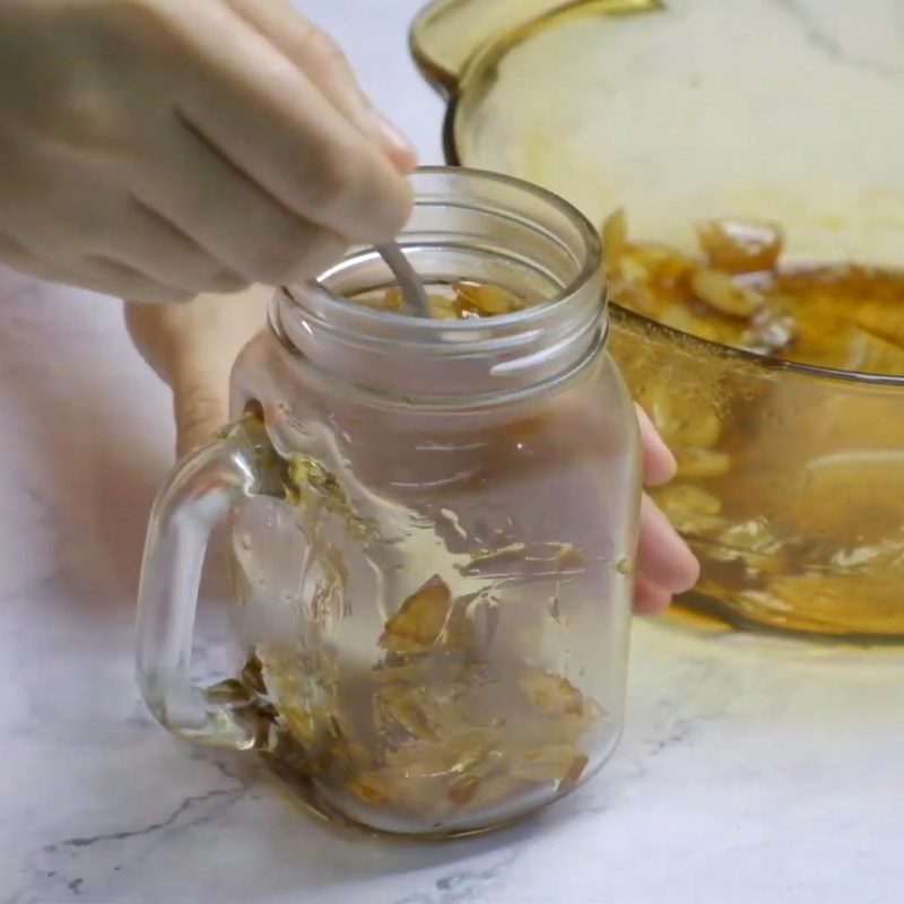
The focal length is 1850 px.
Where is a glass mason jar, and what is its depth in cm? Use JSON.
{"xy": [418, 530], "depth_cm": 38.8}
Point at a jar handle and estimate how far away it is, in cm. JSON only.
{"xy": [181, 577], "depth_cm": 38.8}
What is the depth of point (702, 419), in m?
0.472
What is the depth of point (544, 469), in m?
0.384
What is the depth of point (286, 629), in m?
0.408
